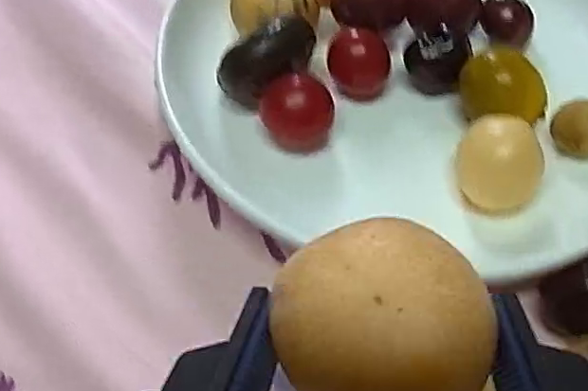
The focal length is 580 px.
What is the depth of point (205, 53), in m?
0.27
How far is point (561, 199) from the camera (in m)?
0.26
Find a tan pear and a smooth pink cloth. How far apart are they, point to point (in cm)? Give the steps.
Tan pear: pixel (383, 330), depth ≈ 9.6 cm
Smooth pink cloth: pixel (1, 168), depth ≈ 24.0 cm
Offset across the image ≈ 18.5 cm
Depth offset = 24.0 - 9.6 = 14.4 cm
Distance = √(offset across the image² + depth offset²) = √(18.5² + 14.4²) = 23.4 cm
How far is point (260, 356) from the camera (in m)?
0.10
